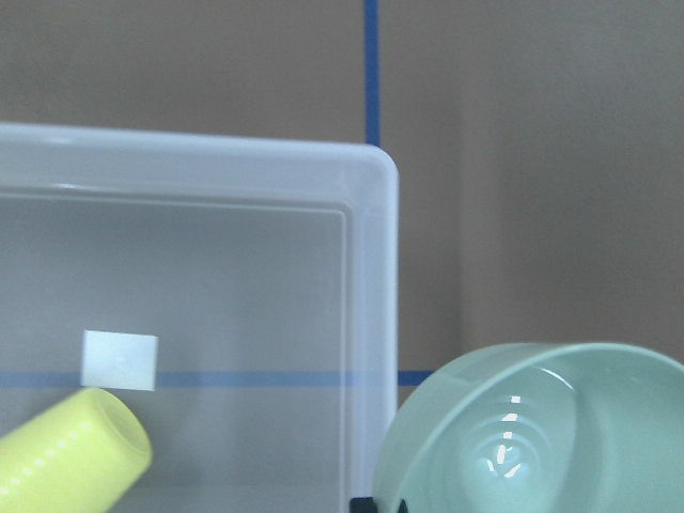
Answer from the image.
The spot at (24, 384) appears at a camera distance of 11.7 in.
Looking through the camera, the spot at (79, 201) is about 12.0 in away.
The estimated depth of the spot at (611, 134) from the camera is 14.2 in.
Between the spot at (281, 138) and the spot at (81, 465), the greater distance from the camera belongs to the spot at (281, 138).
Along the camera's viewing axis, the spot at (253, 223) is 12.6 in out.
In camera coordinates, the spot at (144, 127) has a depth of 12.3 in.
